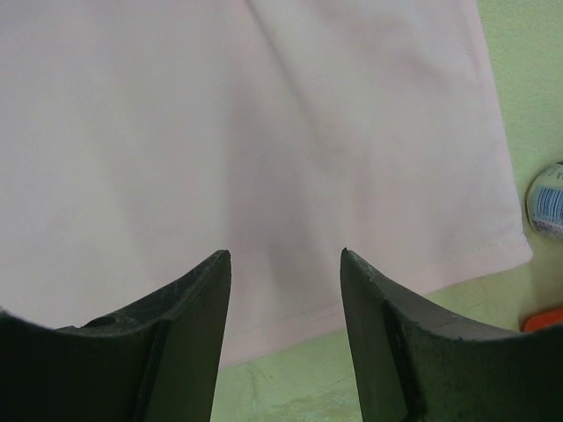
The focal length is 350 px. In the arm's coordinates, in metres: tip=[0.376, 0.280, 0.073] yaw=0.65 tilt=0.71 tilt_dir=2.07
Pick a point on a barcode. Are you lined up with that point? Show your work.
Barcode: pixel (547, 200)
Spot straight below the gripper: (273, 229)
Offset right in the picture ~ 0.160 m
Offset up in the picture ~ 0.018 m
Picture right, in the arm's axes = (cos(yaw), sin(yaw)) = (cos(0.65), sin(0.65)) = (0.796, 0.605)
Picture up, in the arm's axes = (-sin(yaw), cos(yaw)) = (-0.605, 0.796)
Move = offset right * picture right + offset up * picture up = 0.160 * (0.796, 0.605) + 0.018 * (-0.605, 0.796) = (0.116, 0.111) m
New position = tip + move = (0.376, 0.280) + (0.116, 0.111) = (0.492, 0.391) m
Distance to move = sqrt(0.116**2 + 0.111**2) = 0.161 m
Lined up (within 0.02 m)? 0.161 >= 0.02, so no
